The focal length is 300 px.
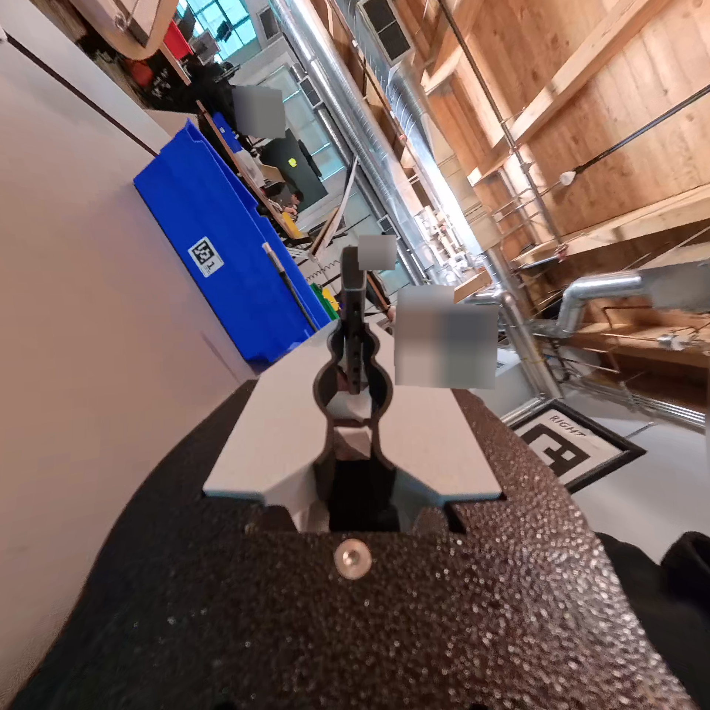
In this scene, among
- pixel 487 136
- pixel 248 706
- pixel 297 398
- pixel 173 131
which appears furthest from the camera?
pixel 487 136

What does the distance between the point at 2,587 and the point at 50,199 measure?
0.25 meters

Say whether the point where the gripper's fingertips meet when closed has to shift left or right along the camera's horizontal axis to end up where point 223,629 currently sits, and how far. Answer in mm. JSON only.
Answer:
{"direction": "left", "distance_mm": 19}

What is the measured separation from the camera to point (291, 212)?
4879 millimetres

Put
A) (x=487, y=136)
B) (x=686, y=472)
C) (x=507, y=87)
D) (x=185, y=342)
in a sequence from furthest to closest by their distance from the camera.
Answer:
(x=487, y=136), (x=507, y=87), (x=686, y=472), (x=185, y=342)

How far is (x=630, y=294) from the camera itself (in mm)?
2196

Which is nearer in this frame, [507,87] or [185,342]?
[185,342]

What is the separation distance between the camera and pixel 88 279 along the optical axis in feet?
0.69

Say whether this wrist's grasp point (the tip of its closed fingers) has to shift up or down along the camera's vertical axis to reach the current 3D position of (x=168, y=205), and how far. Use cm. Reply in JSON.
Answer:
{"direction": "up", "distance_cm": 16.7}

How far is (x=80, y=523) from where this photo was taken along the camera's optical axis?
4.96 inches

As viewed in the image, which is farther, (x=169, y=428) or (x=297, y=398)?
(x=169, y=428)

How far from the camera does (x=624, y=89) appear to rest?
2202 millimetres

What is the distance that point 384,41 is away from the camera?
3.11m

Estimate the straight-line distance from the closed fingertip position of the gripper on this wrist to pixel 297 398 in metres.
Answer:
0.07

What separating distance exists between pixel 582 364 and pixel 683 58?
282.5cm

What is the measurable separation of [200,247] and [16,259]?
0.21 metres

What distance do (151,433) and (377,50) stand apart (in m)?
4.46

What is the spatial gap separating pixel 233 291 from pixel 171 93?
481.2 cm

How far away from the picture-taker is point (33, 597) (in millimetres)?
102

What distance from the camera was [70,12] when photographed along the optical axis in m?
3.15

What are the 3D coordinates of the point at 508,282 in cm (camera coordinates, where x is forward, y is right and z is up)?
(376.7, 193.8, 91.4)

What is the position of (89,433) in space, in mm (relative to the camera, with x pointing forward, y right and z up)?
(151, -134, -40)

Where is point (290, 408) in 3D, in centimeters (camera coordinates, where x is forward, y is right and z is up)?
(8.5, -1.8, -1.5)

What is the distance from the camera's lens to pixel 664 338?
213.1 cm

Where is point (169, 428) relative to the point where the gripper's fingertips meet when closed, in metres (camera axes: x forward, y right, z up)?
(0.046, -0.124, -0.064)

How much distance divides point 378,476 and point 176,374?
8.62 inches

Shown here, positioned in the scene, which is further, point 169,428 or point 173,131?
point 173,131
